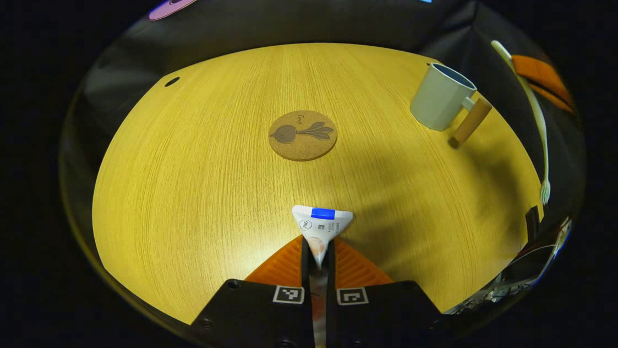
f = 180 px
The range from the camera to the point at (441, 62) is 49 cm.
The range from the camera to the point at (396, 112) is 23 cm.
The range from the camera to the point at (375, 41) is 45 cm.
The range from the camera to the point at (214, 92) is 27 cm.
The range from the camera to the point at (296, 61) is 32 cm.
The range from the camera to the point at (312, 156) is 19 cm.
